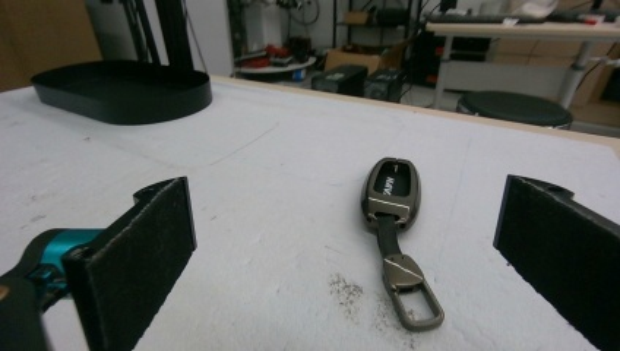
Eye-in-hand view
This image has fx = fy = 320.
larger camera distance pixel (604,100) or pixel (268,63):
pixel (268,63)
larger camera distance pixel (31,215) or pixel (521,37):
pixel (521,37)
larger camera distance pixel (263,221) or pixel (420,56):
pixel (420,56)
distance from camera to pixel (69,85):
52 cm
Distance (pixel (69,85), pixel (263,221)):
50 cm
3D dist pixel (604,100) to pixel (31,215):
242 cm
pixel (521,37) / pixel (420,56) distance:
151 cm
